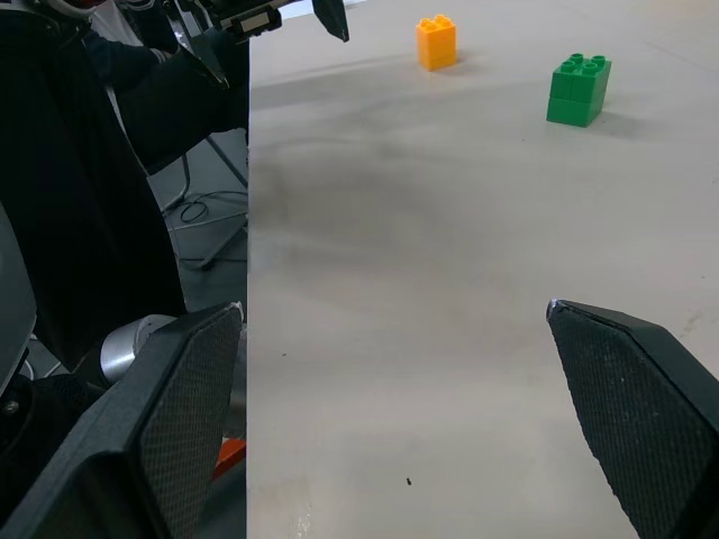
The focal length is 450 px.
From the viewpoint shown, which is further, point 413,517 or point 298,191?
point 298,191

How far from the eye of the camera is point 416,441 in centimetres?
16.5

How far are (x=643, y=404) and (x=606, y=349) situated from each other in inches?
0.49

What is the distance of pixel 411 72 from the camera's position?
0.432m

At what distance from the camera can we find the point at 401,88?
409 mm

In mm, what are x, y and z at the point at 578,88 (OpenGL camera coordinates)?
(152, 123, -304)

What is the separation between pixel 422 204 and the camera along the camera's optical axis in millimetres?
273

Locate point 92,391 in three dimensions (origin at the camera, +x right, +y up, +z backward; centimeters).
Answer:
(-22.6, -10.7, -37.6)

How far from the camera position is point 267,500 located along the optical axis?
16.0 centimetres

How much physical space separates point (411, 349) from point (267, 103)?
325mm

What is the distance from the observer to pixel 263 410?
187mm

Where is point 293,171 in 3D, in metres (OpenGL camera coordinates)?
(-0.047, 0.071, -0.332)

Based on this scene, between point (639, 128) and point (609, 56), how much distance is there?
0.430 ft

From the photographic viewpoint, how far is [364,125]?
0.368 meters

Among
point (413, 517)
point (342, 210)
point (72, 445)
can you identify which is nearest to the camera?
point (72, 445)

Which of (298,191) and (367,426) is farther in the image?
(298,191)

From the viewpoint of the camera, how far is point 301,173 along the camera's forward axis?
32.7 cm

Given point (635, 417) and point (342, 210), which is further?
point (342, 210)

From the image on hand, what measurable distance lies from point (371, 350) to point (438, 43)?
0.336 metres

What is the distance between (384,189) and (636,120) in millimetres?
181

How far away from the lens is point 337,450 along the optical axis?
168 millimetres

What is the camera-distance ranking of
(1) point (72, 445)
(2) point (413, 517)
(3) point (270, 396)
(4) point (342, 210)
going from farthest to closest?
(4) point (342, 210) > (3) point (270, 396) > (2) point (413, 517) > (1) point (72, 445)

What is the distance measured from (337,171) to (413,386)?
0.187 meters
